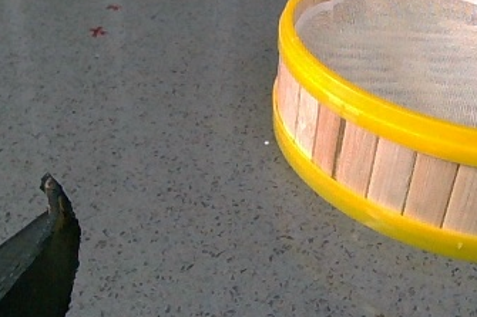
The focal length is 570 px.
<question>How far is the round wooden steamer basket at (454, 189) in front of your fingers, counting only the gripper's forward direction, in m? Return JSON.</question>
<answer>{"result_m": 0.113}</answer>
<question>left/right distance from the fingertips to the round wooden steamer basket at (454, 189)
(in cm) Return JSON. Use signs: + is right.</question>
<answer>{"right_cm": 7.5}</answer>
